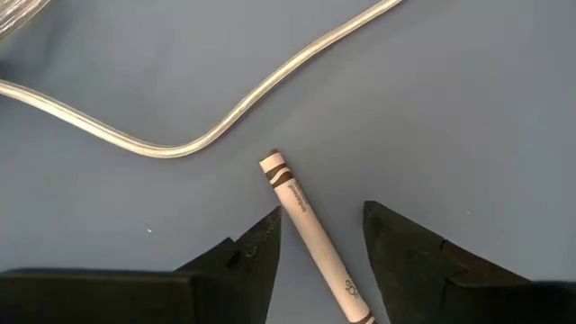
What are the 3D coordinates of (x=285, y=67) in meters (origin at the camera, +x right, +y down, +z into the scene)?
(-0.002, -0.037, 0.110)

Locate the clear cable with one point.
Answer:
(225, 126)

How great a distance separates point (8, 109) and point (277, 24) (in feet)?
0.392

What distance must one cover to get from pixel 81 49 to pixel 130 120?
0.038 metres

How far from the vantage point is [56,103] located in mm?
109

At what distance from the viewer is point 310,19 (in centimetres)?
11.3

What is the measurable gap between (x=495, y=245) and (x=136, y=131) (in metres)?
0.143

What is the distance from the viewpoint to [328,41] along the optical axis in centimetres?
11.0

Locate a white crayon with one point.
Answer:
[310,231]

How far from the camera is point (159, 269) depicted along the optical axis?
0.115 meters

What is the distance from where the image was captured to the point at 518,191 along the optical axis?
0.340 feet

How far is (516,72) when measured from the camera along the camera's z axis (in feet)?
0.345

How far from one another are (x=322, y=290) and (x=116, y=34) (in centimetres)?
13.2

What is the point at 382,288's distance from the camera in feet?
0.292

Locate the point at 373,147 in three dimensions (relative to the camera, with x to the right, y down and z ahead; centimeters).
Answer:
(3.1, -0.7, 10.9)

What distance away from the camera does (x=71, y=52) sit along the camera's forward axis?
0.398 ft
